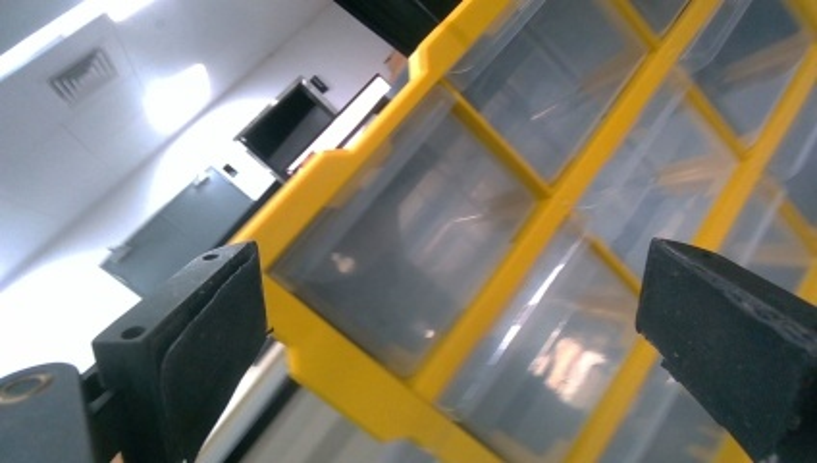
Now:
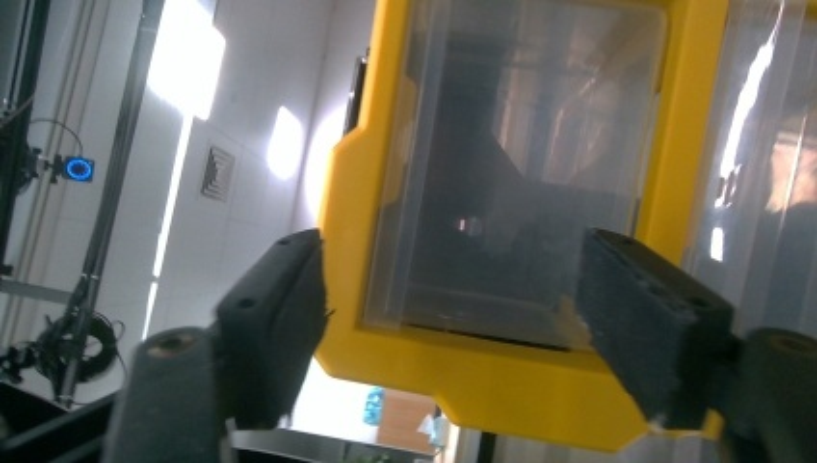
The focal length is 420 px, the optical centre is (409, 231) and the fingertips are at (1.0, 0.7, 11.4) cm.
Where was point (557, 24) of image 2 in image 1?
[473, 164]
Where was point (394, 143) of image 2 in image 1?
[362, 174]
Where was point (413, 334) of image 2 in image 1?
[300, 299]
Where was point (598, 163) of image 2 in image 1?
[452, 272]
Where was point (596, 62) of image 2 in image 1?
[488, 205]
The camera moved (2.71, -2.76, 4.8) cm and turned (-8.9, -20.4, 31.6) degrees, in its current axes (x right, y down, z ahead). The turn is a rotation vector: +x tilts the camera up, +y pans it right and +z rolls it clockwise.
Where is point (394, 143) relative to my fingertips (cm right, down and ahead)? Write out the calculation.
Match in image 1: (362, 174)
Lens distortion: small
Corrected for the turn = (362, 174) rotated by (8.9, 20.4, -31.6) degrees = (464, 101)
Disparity in x = 464 - 394 = 70 px
Pixels from centre = 464 - 409 = 55 px
Depth = (focal length * move right - pixels from centre * move ahead) / disparity = (420 * 2.71 - 55 * 4.8) / 70 = (1138.2 - 264) / 70 = 874.2 / 70 = 12.5 cm
Right of the camera = (x - centre x) * depth / focal length = (394 - 409) * 12.5 / 420 = -0.4 cm
Down from the camera = (y - centre y) * depth / focal length = (143 - 231) * 12.5 / 420 = -2.6 cm
Offset = (right, down, depth) - fingertips = (-0.4, -2.6, 12.5) - (1.0, 0.7, 11.4) = (-1.4, -3.3, 1.1) cm
Would the fingertips close on that exact spot? no
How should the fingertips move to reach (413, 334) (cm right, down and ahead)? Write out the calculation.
Match in image 1: (300, 299)
Lens distortion: small
Corrected for the turn = (300, 299) rotated by (8.9, 20.4, -31.6) degrees = (478, 241)
Disparity in y = 241 - 334 = -93 px
Pixels from centre = 241 - 231 = 10 px
Depth = (focal length * move down - pixels from centre * move ahead) / disparity = (420 * (-2.76) - 10 * 4.8) / (-93) = (-1159.2 - 48) / (-93) = -1207.2 / (-93) = 13.0 cm
Right of the camera = (x - centre x) * depth / focal length = (413 - 409) * 13.0 / 420 = 0.1 cm
Down from the camera = (y - centre y) * depth / focal length = (334 - 231) * 13.0 / 420 = 3.2 cm
Offset = (right, down, depth) - fingertips = (0.1, 3.2, 13.0) - (1.0, 0.7, 11.4) = (-0.9, 2.5, 1.6) cm
Would the fingertips close on that exact spot? no
